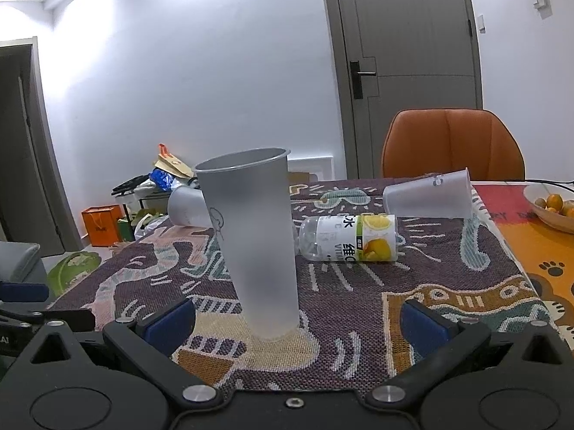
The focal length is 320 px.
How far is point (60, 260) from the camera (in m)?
2.419
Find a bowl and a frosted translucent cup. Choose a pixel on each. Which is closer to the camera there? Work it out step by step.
Bowl: pixel (536, 191), depth ≈ 52.1 cm
Frosted translucent cup: pixel (246, 185), depth ≈ 24.7 cm
Comparison: 24.7 < 52.1
Closer to the camera: frosted translucent cup
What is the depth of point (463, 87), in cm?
162.3
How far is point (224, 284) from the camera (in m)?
0.427
